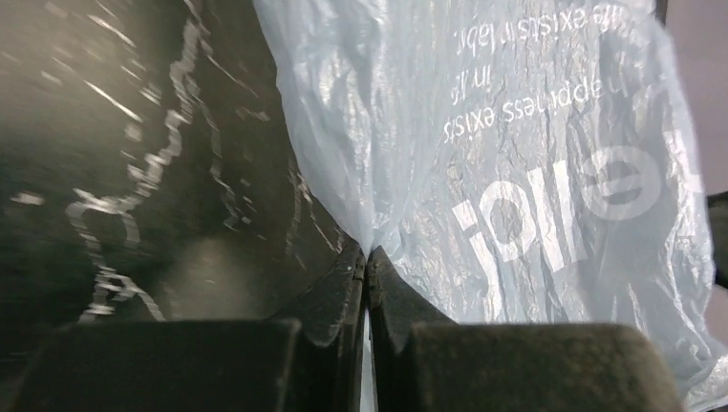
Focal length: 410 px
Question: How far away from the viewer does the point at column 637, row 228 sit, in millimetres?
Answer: ~204 millimetres

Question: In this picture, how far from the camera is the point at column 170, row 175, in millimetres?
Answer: ~162 millimetres

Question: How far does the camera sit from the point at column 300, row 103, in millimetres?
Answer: ~132 millimetres

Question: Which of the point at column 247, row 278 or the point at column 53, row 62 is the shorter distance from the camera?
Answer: the point at column 53, row 62

